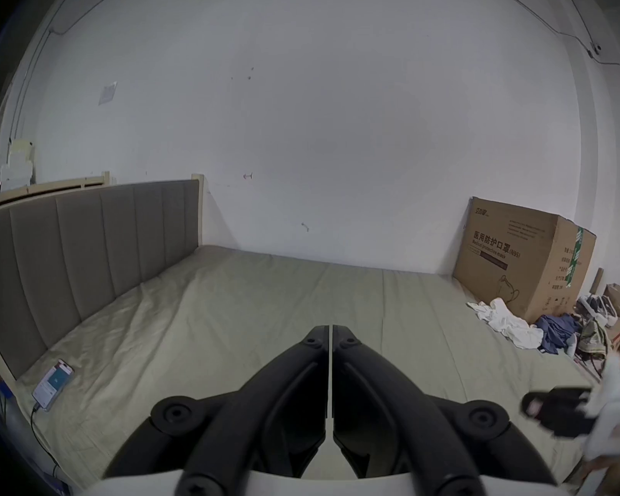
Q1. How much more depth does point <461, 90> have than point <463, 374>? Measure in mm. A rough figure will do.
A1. by 393 mm

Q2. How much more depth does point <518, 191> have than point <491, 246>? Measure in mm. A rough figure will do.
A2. by 131 mm

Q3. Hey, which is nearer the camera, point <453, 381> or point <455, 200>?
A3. Looks like point <453, 381>.

